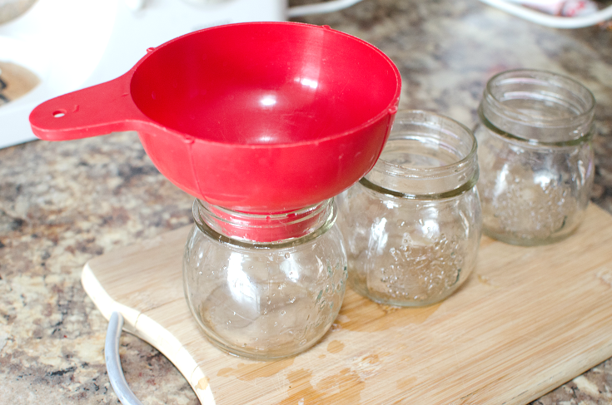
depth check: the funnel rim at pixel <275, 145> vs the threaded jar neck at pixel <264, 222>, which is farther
threaded jar neck

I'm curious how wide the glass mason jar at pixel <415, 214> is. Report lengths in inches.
3.2

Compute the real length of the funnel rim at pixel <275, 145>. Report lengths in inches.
4.7

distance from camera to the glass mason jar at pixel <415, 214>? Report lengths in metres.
0.492

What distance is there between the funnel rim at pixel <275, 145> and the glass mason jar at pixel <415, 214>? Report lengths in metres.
0.148

